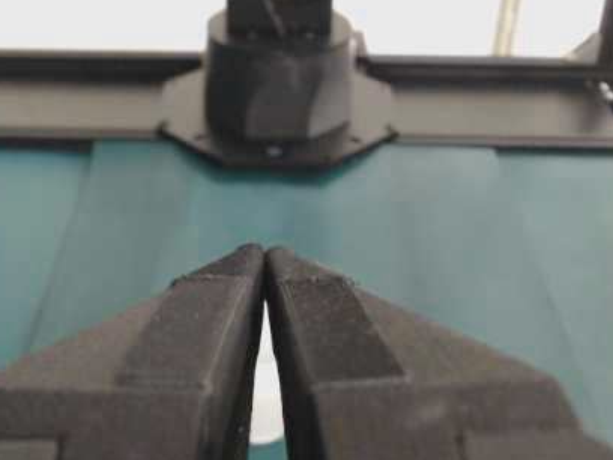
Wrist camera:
How far into the scene is the spot at pixel x=122, y=62, counting from the camera? 87.5 centimetres
How far is it from the spot at pixel x=489, y=151 over to the spot at pixel x=486, y=429? 69.6 centimetres
Is the distance from the camera to the spot at pixel x=211, y=295 smaller than the distance from the camera to the spot at pixel x=8, y=262? Yes or no? yes
